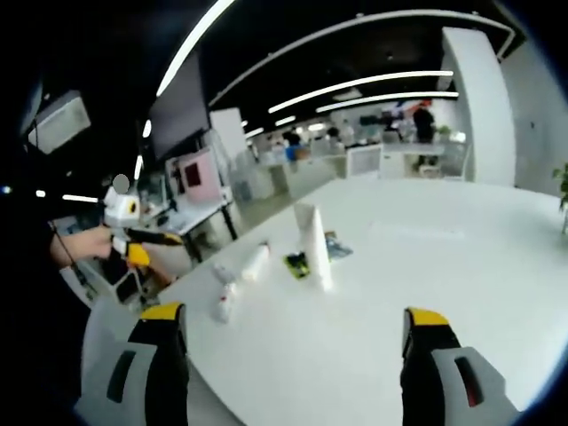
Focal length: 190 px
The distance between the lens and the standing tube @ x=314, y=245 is 13.1 in.
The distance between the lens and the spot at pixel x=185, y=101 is 20.8 in.
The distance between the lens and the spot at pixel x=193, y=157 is 30.0 in.
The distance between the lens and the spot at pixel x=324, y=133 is 174.7 in.
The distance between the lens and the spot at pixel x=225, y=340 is 11.4 in.
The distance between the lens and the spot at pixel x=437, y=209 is 20.8 in.
